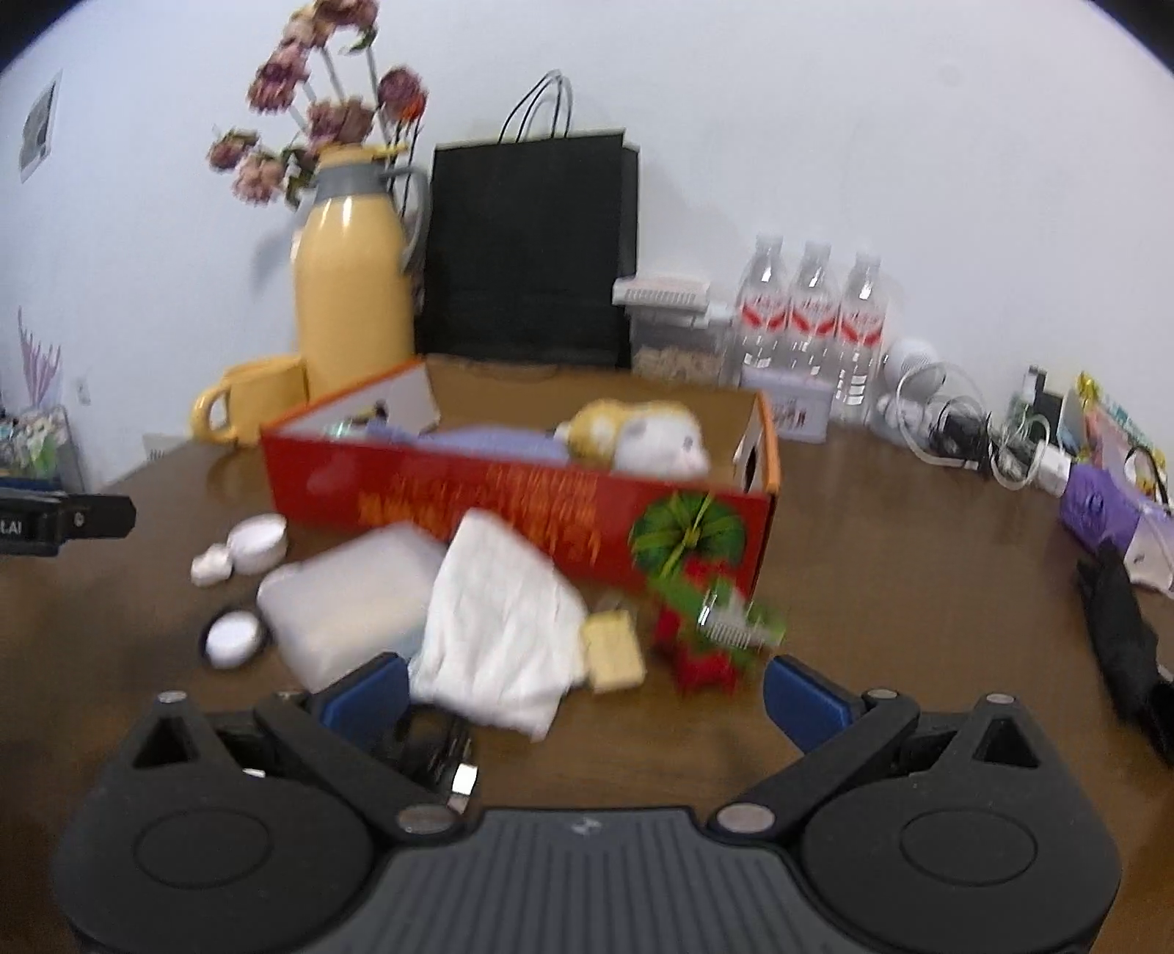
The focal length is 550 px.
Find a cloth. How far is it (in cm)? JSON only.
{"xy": [499, 657], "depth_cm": 21.1}
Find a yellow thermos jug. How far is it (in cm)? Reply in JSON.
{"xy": [352, 282], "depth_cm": 49.6}
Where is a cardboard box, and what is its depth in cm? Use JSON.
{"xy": [613, 528], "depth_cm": 28.2}
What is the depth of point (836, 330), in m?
0.585
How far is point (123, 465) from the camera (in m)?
1.153
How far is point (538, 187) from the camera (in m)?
0.541
